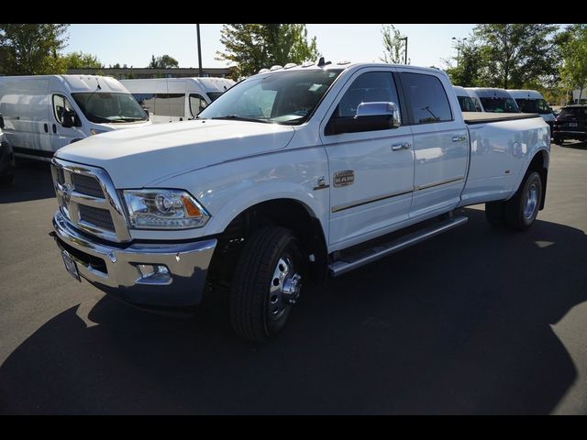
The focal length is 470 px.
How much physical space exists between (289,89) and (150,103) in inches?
520

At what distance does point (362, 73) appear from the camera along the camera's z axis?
400cm

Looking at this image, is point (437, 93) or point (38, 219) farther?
point (38, 219)

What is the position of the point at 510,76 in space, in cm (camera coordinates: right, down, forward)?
(1706, -1129, 3672)

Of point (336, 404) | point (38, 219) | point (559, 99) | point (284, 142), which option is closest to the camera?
point (336, 404)

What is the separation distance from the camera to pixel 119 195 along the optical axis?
2.75 meters

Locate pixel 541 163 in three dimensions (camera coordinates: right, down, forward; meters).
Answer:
(3.45, -0.78, 6.48)

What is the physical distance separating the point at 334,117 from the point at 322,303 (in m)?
1.59

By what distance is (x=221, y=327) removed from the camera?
363cm

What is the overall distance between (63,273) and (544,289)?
15.2ft

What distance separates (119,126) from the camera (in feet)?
33.4

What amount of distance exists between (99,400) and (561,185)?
1013cm

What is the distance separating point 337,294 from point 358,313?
43cm

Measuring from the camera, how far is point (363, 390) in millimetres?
2828

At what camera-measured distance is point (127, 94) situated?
11.4 meters

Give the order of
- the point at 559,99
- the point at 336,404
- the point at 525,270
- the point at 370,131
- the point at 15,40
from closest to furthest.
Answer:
the point at 336,404
the point at 370,131
the point at 525,270
the point at 15,40
the point at 559,99

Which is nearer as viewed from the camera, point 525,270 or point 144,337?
point 144,337

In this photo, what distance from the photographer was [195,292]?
2.82m

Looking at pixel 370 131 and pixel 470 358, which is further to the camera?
pixel 370 131

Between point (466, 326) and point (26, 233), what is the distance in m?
5.50

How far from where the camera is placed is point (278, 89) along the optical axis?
13.4 feet

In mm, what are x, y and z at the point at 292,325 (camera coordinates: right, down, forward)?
(-11, 829, 3652)

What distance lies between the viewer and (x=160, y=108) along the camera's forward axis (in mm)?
15406
